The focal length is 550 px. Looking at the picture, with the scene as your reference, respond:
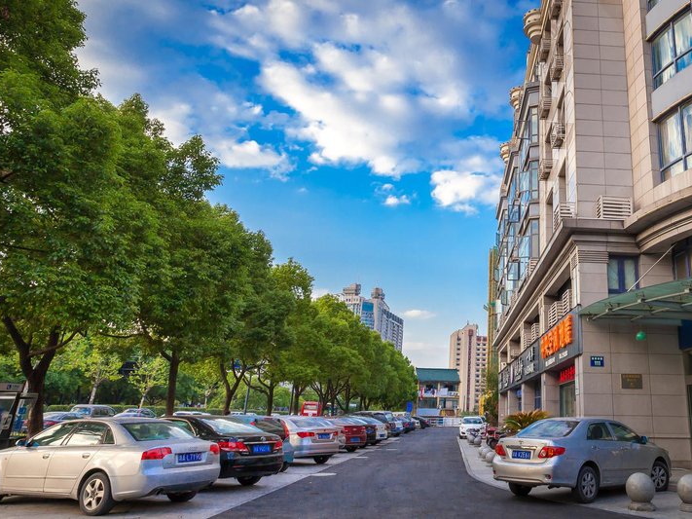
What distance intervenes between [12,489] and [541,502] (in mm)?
8886

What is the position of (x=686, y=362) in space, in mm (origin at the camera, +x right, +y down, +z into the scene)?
(10116, 3068, 16665)

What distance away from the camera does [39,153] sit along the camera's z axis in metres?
9.51

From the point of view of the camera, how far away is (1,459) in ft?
29.1

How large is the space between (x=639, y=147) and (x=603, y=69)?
3.57 metres

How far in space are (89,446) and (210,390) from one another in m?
55.0

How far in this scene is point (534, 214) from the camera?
98.5 ft

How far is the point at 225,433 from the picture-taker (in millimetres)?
10960

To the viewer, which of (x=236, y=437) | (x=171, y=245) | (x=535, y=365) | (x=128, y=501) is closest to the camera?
(x=128, y=501)

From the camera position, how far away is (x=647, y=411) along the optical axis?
16530 mm

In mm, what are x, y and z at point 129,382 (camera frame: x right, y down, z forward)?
(-21607, 12259, 54877)

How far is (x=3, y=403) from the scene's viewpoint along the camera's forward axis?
12096 millimetres

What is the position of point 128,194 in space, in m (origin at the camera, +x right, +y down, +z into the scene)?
(-5.24, -1.57, 13.25)

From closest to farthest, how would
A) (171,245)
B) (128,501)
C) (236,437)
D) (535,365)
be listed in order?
(128,501), (236,437), (171,245), (535,365)

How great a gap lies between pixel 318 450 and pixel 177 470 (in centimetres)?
829

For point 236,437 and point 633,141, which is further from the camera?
point 633,141

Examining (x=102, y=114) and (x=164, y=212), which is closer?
(x=102, y=114)

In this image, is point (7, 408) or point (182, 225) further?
point (182, 225)

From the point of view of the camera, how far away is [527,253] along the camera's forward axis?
103 feet

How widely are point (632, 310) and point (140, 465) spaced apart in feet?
43.7

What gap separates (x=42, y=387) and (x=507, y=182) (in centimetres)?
4037

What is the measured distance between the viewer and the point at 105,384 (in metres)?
58.1

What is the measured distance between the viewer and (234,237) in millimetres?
17368
